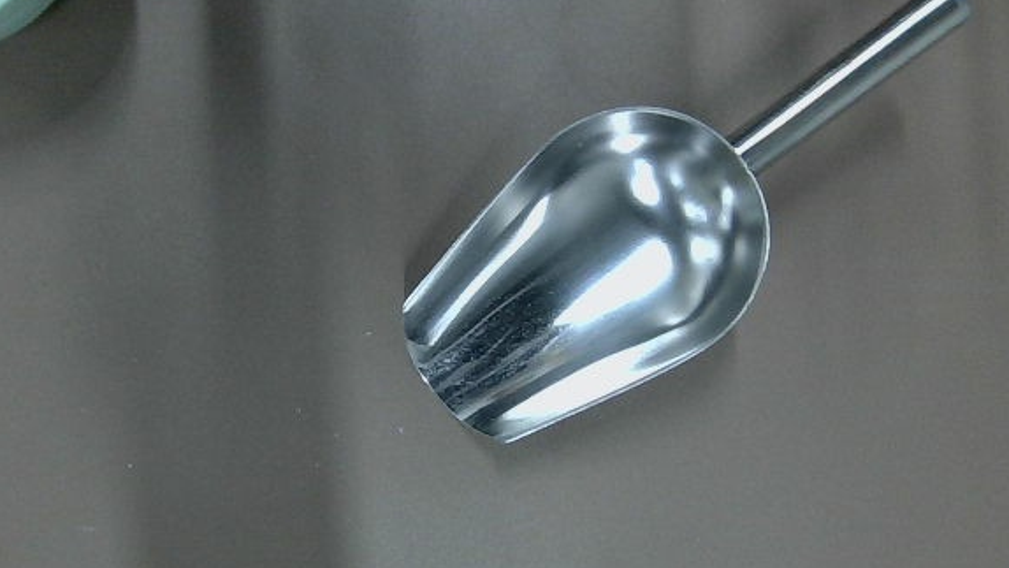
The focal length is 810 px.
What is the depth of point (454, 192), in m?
0.343
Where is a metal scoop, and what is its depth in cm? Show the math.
Pixel: (614, 261)
Edges: (616, 111), (765, 260)
Size in the image = √((765 − 616)² + (260 − 111)²) = 211 px
True size ≈ 7.9 cm
Distance from the camera = focal length × true size ÷ size in the image = 810 × 7.9 ÷ 211 = 30.3 cm
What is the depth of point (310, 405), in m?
0.344
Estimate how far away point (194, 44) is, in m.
0.341
